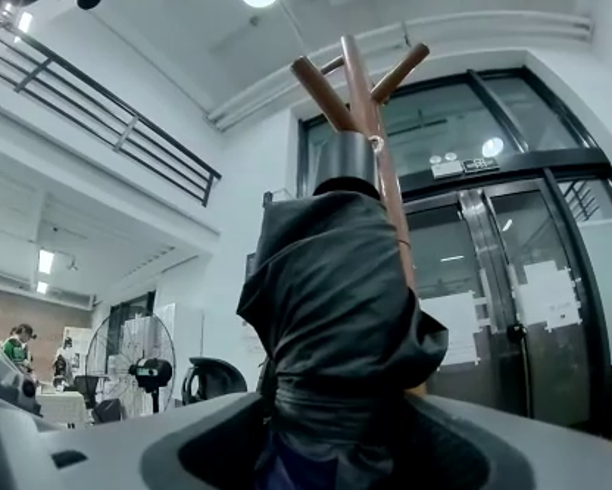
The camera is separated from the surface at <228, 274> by 2.30 m.
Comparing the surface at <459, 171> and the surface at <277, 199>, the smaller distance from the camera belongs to the surface at <459, 171>.
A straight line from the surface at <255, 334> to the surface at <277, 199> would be 1.37 m long.
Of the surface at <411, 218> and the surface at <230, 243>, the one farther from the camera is the surface at <230, 243>.
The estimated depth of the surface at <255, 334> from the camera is 1.85 m.
